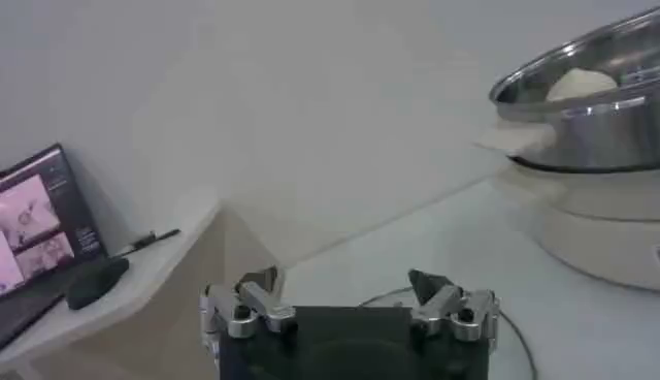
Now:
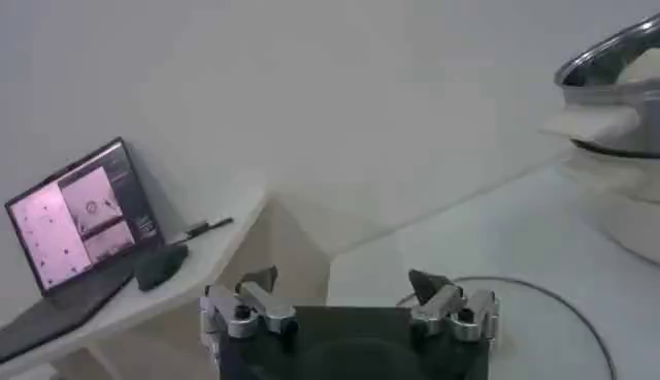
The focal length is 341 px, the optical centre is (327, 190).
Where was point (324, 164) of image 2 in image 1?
[278, 174]
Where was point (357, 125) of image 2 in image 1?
[310, 135]
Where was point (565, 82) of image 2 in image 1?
[499, 98]
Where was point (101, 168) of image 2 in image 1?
[37, 176]
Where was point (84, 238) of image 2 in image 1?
[16, 251]
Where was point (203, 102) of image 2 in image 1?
[151, 109]
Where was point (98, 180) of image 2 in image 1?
[33, 189]
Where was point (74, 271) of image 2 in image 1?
[4, 287]
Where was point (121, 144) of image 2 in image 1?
[59, 150]
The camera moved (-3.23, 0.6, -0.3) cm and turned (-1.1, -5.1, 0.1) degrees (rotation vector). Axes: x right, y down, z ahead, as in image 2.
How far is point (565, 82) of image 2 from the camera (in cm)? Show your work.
Same point in image 1: (499, 98)
Lens distortion: small
Without the rotation = (499, 98) rotated by (1.1, 5.1, -0.1) degrees = (540, 86)
Disparity in x = 540 - 565 = -25 px
Pixels from centre = 540 - 327 = 213 px
Depth = (focal length * move right - pixels from centre * move ahead) / disparity = (341 * (-3.23) - 213 * (-0.3)) / (-25) = (-1101.43 - (-63.9)) / (-25) = -1037.53 / (-25) = 41.5 cm
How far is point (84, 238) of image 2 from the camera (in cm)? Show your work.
Same point in image 1: (16, 251)
Lens distortion: small
Without the rotation = (16, 251) rotated by (1.1, 5.1, -0.1) degrees = (68, 241)
Disparity in x = 68 - 84 = -16 px
Pixels from centre = 68 - 327 = -259 px
Depth = (focal length * move right - pixels from centre * move ahead) / disparity = (341 * (-3.23) - (-259) * (-0.3)) / (-16) = (-1101.43 - 77.7) / (-16) = -1179.13 / (-16) = 73.7 cm
